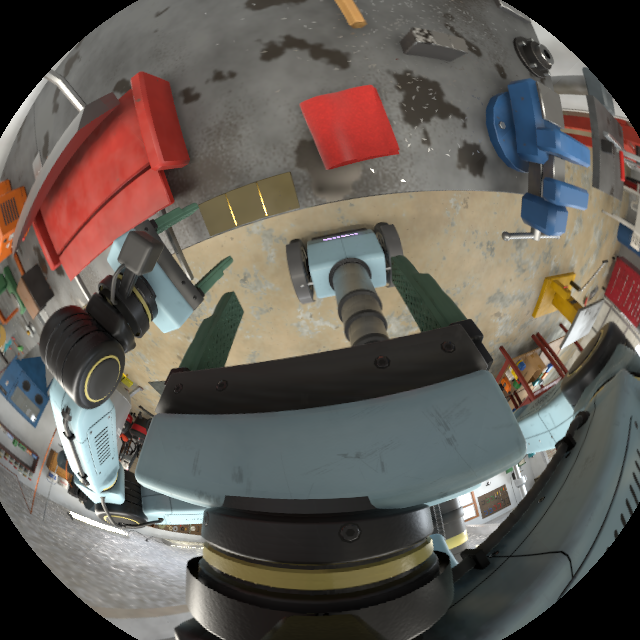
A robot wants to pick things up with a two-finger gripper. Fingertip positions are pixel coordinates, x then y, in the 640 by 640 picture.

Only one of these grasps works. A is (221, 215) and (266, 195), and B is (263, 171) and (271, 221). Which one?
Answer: B

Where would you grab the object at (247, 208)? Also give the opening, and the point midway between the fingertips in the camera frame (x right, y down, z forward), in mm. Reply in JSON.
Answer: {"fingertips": [[239, 179], [253, 229]], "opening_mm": 88, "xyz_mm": [-118, -184, 307]}

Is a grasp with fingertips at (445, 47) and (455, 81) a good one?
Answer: No

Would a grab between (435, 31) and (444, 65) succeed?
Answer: Yes

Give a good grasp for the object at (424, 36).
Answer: [[411, 25], [440, 65]]

